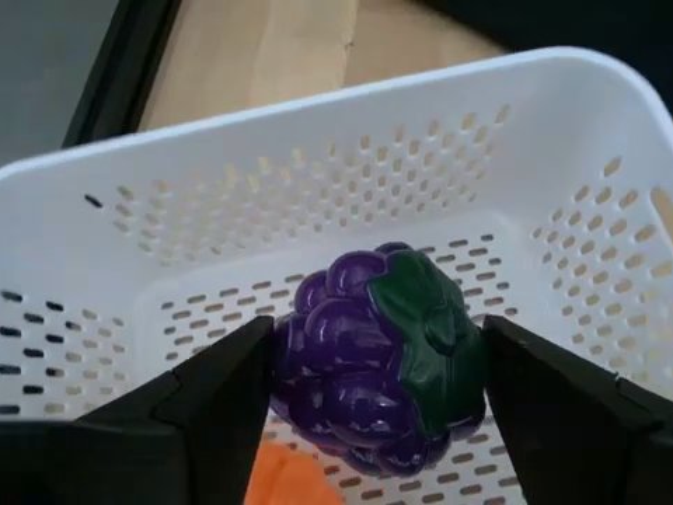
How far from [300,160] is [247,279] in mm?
70

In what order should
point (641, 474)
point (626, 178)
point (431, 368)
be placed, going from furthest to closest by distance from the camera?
point (626, 178)
point (431, 368)
point (641, 474)

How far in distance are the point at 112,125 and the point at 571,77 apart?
0.635 ft

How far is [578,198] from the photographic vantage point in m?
0.15

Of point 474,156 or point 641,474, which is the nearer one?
point 641,474

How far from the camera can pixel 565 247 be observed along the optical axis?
16.5 cm

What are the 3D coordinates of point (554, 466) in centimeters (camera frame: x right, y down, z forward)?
(3.6, 3.6, 7.5)

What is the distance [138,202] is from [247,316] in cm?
6.6

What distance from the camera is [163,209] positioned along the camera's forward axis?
0.15m

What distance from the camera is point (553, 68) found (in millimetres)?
125

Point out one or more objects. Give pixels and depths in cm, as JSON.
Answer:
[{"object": "purple grapes", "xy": [369, 357], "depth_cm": 8.5}]

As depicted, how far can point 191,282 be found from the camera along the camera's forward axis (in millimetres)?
196

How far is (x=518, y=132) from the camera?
0.487 ft

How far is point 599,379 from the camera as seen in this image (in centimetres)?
7.2

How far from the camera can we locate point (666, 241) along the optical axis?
11.9 cm

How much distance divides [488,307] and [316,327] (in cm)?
11.7

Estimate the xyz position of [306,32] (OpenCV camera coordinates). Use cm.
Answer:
(-1.6, -11.5, 23.9)

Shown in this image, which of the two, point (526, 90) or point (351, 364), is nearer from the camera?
point (351, 364)
